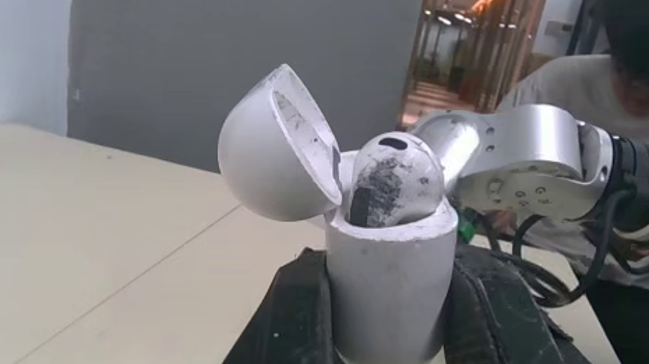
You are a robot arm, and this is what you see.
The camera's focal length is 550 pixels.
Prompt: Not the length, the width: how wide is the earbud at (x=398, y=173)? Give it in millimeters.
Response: 13 mm.

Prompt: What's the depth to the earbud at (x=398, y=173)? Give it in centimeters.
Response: 8.0 cm.

